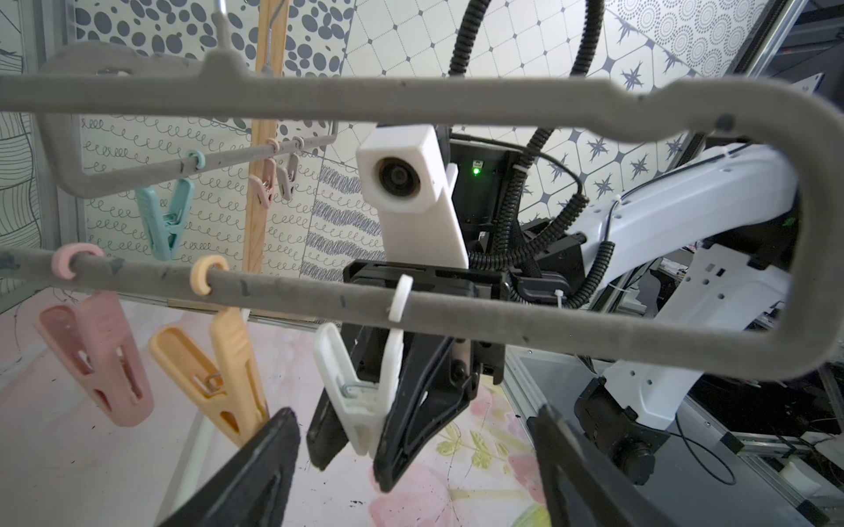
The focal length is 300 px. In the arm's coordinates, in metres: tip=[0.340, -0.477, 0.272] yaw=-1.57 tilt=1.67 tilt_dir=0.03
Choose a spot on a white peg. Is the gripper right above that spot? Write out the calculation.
White peg: at (356, 411)
Spot straight below the gripper: (402, 461)
Error right in the picture ≈ -0.020 m
Error up in the picture ≈ 0.013 m
Picture right, in the arm's axes = (cos(yaw), sin(yaw)) = (cos(-1.57), sin(-1.57)) = (0.001, -1.000)
Picture up, in the arm's axes = (-sin(yaw), cos(yaw)) = (1.000, 0.001)
Move = error right * picture right + error up * picture up = -0.020 * (0.001, -1.000) + 0.013 * (1.000, 0.001) = (0.013, 0.020) m
Goal = tip + move = (0.340, -0.477) + (0.013, 0.020) = (0.353, -0.457) m
Length of the move = sqrt(0.013^2 + 0.020^2) = 0.024 m
Lined up (within 0.02 m)? 0.024 >= 0.02, so no
